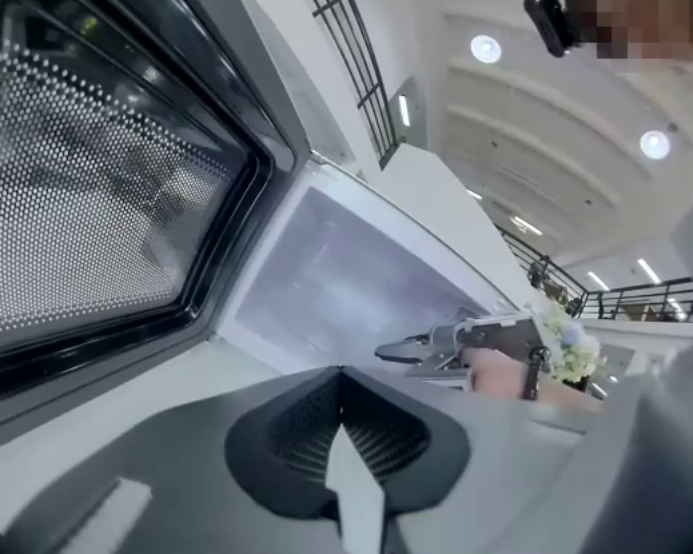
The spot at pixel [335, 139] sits 278cm from the camera.
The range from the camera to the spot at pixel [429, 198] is 311cm.
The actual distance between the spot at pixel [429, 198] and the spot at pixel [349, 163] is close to 146cm.
